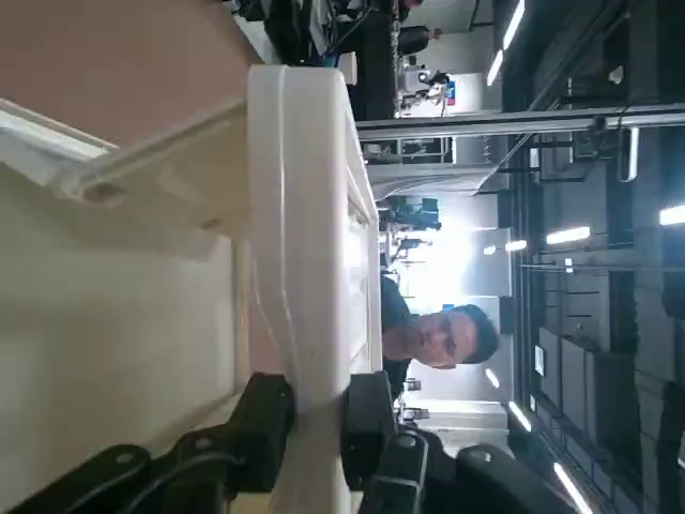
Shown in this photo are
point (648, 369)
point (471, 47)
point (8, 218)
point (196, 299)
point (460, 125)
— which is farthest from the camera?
point (471, 47)

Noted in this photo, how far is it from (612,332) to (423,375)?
2986mm

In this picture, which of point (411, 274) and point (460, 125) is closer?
point (460, 125)

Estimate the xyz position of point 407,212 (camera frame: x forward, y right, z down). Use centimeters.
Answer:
(669.6, 99.1, -79.0)

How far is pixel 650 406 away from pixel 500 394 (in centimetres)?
267.4

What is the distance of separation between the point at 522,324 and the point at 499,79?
3706mm

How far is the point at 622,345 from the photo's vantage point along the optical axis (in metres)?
4.38

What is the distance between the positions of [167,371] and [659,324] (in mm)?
4432

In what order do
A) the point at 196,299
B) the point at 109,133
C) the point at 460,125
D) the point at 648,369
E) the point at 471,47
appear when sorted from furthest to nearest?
the point at 471,47, the point at 648,369, the point at 460,125, the point at 196,299, the point at 109,133

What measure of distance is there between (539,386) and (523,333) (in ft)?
2.71

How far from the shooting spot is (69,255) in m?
0.27

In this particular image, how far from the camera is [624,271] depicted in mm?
4206

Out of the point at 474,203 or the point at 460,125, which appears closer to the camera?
the point at 460,125

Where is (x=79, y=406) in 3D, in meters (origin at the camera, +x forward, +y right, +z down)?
(0.275, -0.179, 0.097)

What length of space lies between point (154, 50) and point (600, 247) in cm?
511.9

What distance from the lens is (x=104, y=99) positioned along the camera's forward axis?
0.34 meters

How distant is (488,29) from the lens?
6.23 metres

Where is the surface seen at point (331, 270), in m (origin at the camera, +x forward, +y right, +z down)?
(0.120, -0.004, 0.003)

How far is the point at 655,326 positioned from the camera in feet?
12.14

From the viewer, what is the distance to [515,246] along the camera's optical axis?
6376 millimetres

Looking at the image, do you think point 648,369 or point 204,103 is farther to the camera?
point 648,369

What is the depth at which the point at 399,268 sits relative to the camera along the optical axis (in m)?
6.57

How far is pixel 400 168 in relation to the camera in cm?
648.1
